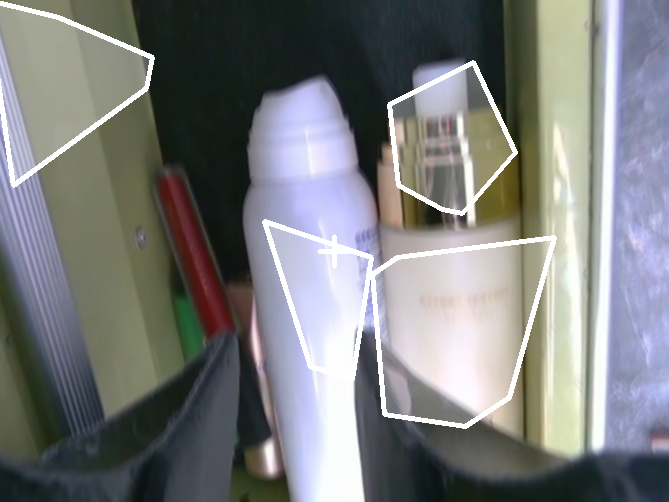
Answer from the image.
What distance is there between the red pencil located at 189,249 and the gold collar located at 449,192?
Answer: 9.4 cm
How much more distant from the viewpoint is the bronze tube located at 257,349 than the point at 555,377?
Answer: 5.0 cm
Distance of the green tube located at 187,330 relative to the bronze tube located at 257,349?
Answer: 3.0 cm
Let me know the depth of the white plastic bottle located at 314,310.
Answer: 17.4 cm
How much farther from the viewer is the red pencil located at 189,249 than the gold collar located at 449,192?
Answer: 4.0 cm
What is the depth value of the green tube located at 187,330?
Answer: 20.8 cm
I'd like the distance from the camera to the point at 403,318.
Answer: 17.6 cm
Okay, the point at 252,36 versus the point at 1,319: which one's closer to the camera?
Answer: The point at 1,319
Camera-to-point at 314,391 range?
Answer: 18.3 cm
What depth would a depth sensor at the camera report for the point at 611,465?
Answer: 3.4 cm
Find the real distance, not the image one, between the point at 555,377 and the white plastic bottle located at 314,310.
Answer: 7.1 cm
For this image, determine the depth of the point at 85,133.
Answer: 15.7 cm
